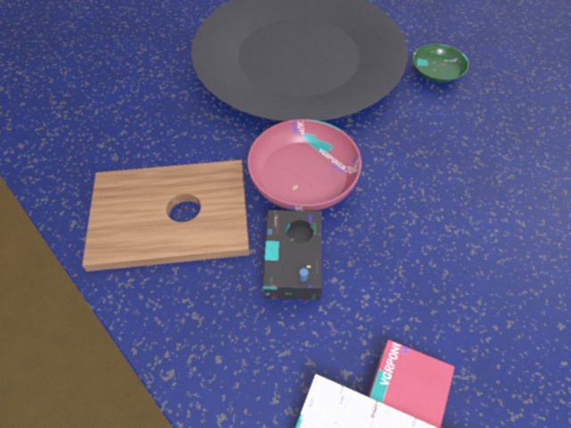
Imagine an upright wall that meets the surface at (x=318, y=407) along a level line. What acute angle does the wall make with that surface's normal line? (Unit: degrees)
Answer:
17°.
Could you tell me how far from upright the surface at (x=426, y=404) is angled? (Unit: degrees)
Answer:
90°.
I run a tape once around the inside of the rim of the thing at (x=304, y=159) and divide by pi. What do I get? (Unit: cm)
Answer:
11 cm.
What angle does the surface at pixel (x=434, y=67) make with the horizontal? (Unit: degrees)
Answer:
0°.
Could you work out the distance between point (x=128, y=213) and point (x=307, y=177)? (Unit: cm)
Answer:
17 cm.
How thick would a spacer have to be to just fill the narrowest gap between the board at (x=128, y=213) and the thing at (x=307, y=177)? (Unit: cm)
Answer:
1 cm.
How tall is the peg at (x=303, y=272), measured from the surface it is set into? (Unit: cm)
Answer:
1 cm.
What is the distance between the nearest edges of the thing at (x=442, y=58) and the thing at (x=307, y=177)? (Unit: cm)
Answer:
15 cm.
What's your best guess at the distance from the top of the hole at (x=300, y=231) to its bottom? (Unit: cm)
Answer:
1 cm.
